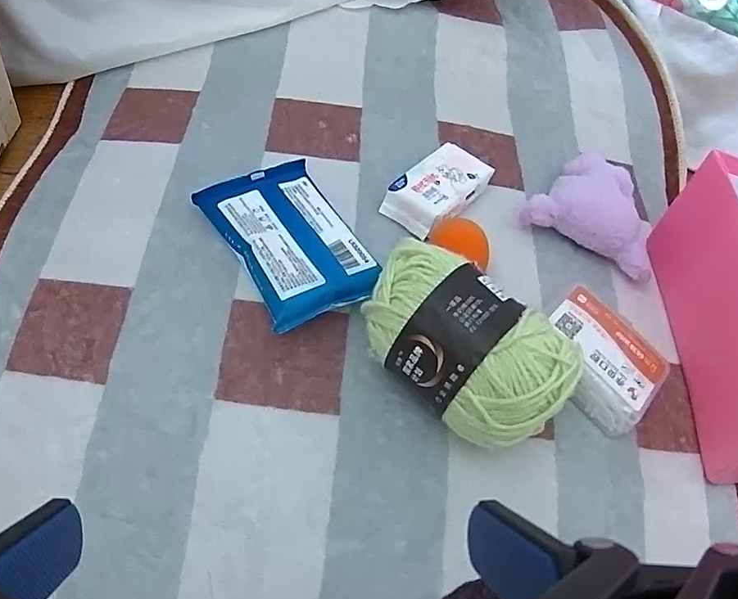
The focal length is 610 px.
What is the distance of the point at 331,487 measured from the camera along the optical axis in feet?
1.030

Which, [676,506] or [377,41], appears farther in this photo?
[377,41]

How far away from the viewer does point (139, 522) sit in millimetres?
283

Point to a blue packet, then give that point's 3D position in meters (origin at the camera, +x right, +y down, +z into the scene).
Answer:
(289, 244), at (-0.048, -0.034, 0.372)

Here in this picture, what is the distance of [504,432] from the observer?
29.7 centimetres

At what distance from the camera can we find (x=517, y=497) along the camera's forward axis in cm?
32.9

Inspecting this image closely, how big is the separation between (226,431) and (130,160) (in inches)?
8.95

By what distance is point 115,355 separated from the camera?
0.334m

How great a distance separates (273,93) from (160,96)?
0.094 meters

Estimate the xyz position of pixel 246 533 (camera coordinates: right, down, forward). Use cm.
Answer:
(-6.0, 11.9, 29.1)

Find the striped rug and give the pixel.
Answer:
(133, 367)

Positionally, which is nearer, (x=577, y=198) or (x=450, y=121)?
(x=577, y=198)

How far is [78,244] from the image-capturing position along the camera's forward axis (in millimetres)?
374

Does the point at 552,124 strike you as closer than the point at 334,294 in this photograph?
No

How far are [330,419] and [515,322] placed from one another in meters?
0.115

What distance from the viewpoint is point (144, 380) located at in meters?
0.328

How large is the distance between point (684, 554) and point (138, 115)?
0.507 m

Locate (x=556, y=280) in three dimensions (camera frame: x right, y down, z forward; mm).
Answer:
(134, -16, 424)

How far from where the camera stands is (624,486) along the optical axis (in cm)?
34.5
